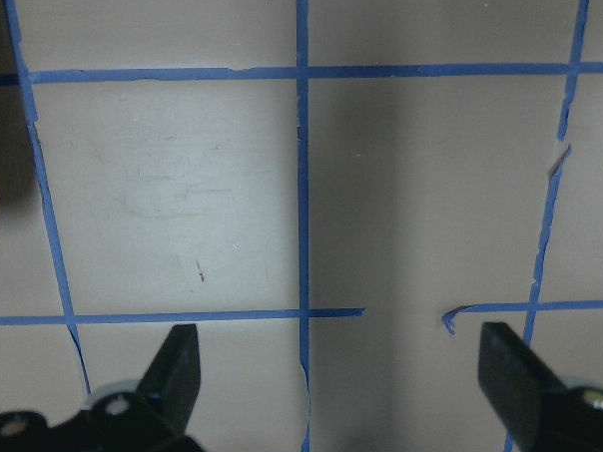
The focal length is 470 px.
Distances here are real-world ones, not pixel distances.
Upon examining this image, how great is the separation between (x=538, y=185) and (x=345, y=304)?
0.220m

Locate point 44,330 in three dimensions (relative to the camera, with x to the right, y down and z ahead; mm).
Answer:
(-265, 108, 484)

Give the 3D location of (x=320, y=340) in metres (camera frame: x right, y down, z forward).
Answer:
(0.021, 0.122, 0.496)

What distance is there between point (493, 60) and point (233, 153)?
243mm

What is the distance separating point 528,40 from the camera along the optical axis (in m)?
0.397

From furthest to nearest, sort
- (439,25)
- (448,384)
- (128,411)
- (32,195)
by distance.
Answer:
(448,384)
(32,195)
(439,25)
(128,411)

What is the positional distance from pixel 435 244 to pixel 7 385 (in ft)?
1.566

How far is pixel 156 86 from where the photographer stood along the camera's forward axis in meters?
0.403

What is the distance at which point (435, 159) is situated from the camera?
0.431m

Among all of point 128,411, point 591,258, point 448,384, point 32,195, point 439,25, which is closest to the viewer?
point 128,411

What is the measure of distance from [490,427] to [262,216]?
36.8 cm

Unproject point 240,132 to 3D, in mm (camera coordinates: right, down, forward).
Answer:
(-55, -84, 419)

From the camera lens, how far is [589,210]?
17.81 inches

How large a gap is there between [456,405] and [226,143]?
38.6 cm

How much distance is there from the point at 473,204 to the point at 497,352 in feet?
1.118

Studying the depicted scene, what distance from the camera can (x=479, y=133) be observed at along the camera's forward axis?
0.424 metres

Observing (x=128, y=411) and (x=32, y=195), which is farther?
(x=32, y=195)

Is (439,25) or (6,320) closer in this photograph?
(439,25)

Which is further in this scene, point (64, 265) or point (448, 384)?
point (448, 384)

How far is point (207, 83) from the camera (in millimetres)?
403

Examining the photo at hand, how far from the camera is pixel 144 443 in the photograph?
8.3 centimetres

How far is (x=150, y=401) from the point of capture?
10.9 cm

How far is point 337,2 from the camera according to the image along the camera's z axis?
38.4cm
